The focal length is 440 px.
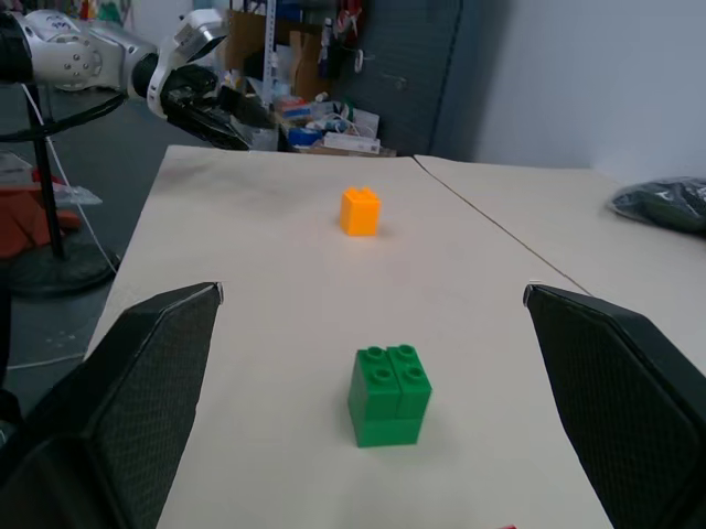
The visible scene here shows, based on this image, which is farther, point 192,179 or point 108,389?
point 192,179

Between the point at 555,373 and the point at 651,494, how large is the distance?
29 millimetres

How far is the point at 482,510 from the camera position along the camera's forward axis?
0.627 feet

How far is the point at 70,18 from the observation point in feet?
1.31

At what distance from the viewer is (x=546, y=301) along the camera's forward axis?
0.09 meters

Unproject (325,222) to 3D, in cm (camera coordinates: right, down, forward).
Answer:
(-2.2, -4.4, 45.9)

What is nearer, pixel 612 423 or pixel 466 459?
pixel 612 423

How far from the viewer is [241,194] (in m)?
0.50

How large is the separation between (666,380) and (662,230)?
63.2 centimetres

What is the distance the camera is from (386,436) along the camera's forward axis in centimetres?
21.2

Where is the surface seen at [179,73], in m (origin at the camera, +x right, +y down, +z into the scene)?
(-0.160, -0.181, 0.412)

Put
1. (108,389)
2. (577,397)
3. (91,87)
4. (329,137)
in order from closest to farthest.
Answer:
(108,389), (577,397), (91,87), (329,137)

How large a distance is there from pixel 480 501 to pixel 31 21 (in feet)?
1.60

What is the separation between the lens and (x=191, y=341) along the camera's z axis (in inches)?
3.25

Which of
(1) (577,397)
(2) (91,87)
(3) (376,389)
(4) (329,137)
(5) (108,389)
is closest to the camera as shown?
(5) (108,389)

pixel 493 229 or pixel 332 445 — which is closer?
pixel 332 445

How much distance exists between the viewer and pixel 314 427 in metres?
0.22

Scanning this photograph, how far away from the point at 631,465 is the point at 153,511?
73 millimetres

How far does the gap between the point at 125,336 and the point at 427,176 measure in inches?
24.59

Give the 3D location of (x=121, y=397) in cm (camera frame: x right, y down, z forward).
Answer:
(-3.0, 1.8, 5.8)

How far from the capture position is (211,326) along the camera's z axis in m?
0.10

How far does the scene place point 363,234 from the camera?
1.437 feet

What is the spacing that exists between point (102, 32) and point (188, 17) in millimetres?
99
